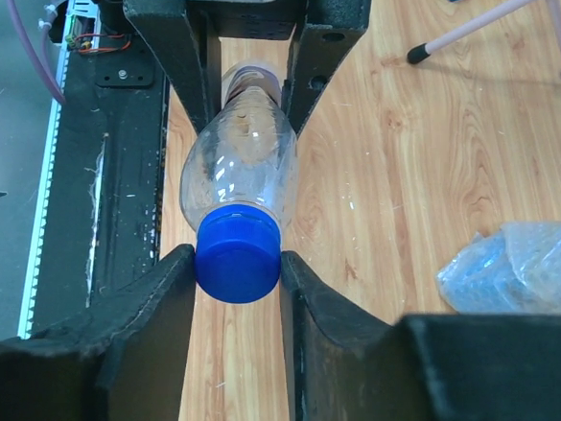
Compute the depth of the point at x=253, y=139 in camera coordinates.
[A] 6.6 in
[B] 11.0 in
A
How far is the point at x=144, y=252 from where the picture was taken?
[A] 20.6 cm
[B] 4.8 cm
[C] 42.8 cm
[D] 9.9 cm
C
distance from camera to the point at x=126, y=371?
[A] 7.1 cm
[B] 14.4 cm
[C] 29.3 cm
A
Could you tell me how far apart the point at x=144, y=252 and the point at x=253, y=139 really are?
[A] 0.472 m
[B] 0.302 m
B
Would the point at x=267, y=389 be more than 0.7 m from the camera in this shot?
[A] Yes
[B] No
B
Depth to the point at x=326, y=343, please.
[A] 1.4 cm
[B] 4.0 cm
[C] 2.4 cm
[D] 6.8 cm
D
